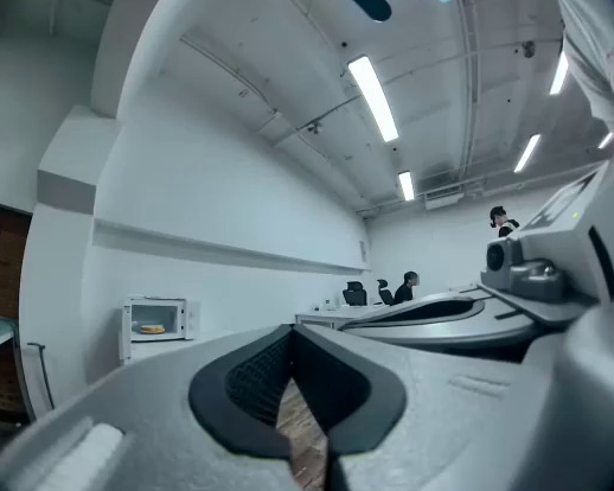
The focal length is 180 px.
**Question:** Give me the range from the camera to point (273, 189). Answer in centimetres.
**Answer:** About 215.9 centimetres

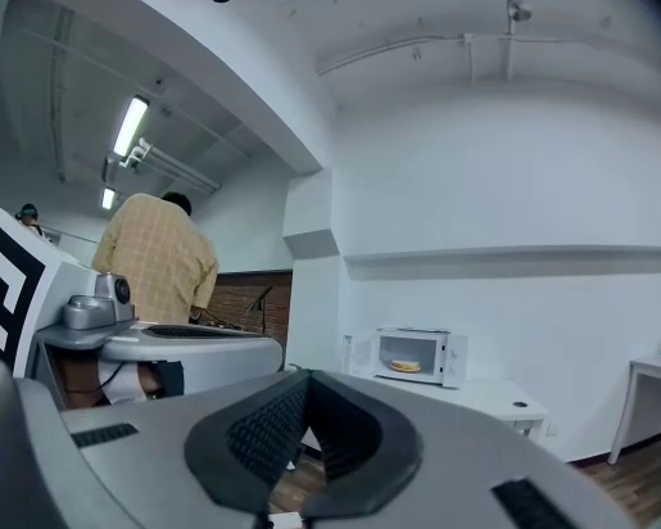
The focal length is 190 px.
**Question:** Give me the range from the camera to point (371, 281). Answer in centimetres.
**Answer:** About 138.9 centimetres

